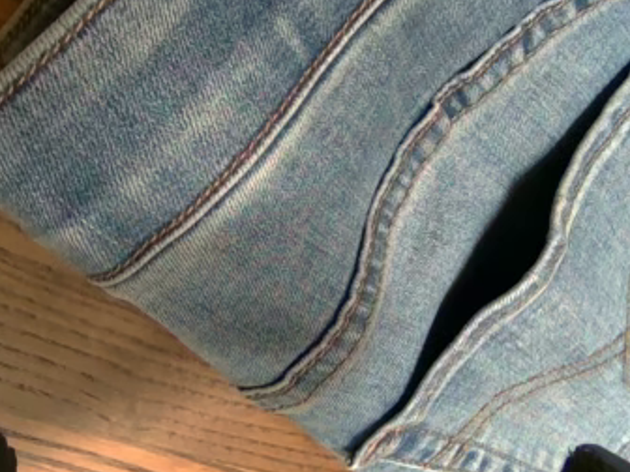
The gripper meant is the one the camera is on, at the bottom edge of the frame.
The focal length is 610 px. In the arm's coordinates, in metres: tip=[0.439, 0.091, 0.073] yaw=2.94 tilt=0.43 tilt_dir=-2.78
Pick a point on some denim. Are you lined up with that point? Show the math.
Denim: pixel (458, 152)
Where the gripper would land: (223, 371)
Gap right in the picture ~ 0.061 m
Gap up in the picture ~ 0.044 m
Picture right, in the arm's axes = (cos(yaw), sin(yaw)) = (cos(2.94), sin(2.94)) = (-0.980, 0.200)
Picture up, in the arm's axes = (-sin(yaw), cos(yaw)) = (-0.200, -0.980)
Move = gap right * picture right + gap up * picture up = 0.061 * (-0.980, 0.200) + 0.044 * (-0.200, -0.980) = (-0.069, -0.031) m
Target = tip + move = (0.439, 0.091) + (-0.069, -0.031) = (0.370, 0.060) m
Length of the move = sqrt((-0.069)**2 + (-0.031)**2) = 0.076 m
Lined up (within 0.02 m)? 0.076 >= 0.02, so no
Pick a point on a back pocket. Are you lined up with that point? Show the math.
Back pocket: pixel (570, 369)
Where the gripper would land: (223, 371)
Gap right in the picture ~ 0.108 m
Gap up in the picture ~ -0.021 m
Picture right, in the arm's axes = (cos(yaw), sin(yaw)) = (cos(2.94), sin(2.94)) = (-0.980, 0.200)
Picture up, in the arm's axes = (-sin(yaw), cos(yaw)) = (-0.200, -0.980)
Move = gap right * picture right + gap up * picture up = 0.108 * (-0.980, 0.200) + (-0.021) * (-0.200, -0.980) = (-0.102, 0.042) m
Target = tip + move = (0.439, 0.091) + (-0.102, 0.042) = (0.337, 0.133) m
Length of the move = sqrt((-0.102)**2 + 0.042**2) = 0.110 m
Lined up (within 0.02 m)? 0.110 >= 0.02, so no
